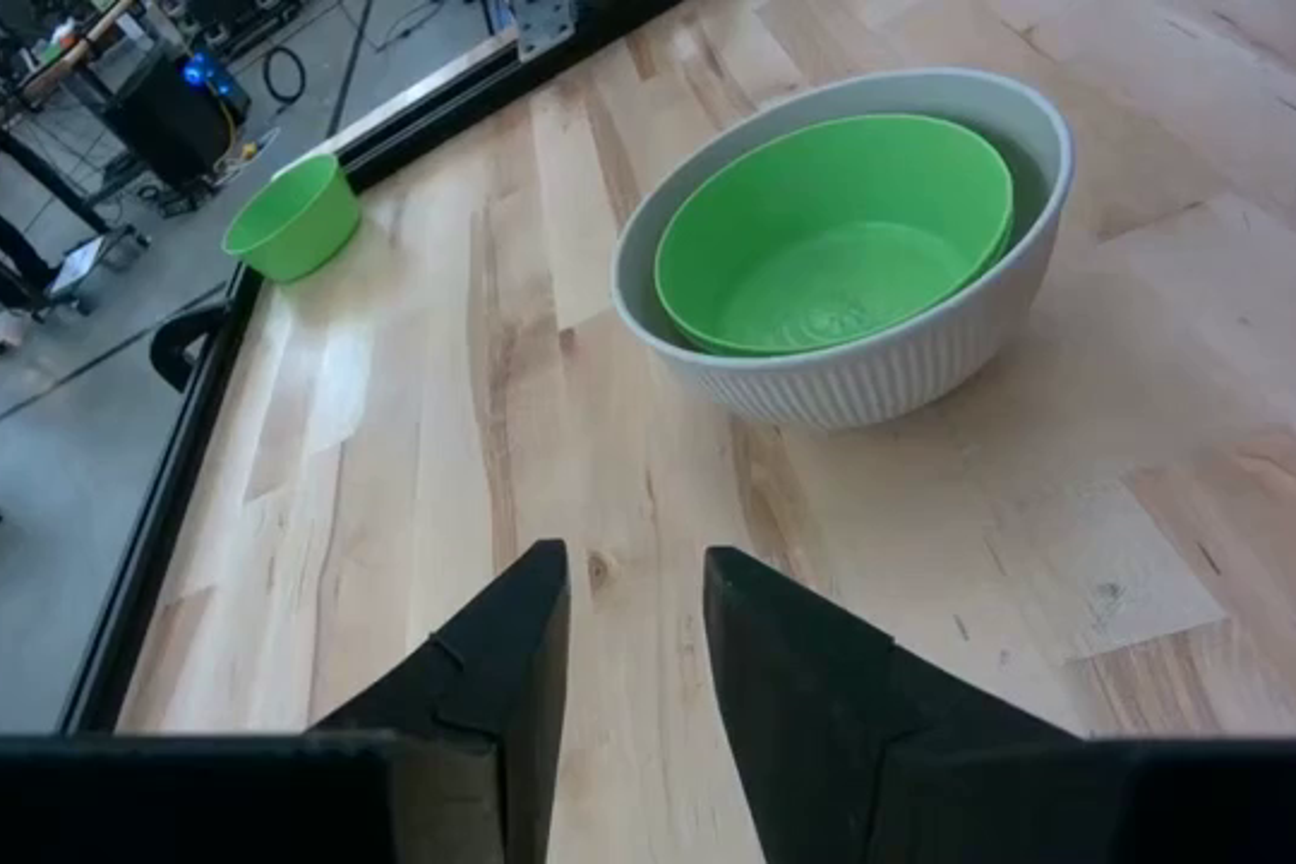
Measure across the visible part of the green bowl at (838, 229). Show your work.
Physical size ≈ 12.7 cm
Opposite edges: (656, 279), (1011, 186)
Apparent size = √((1011 - 656)² + (279 - 186)²) = 367 px
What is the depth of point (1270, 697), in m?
0.187
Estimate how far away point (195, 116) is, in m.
3.466
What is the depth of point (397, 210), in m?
0.676
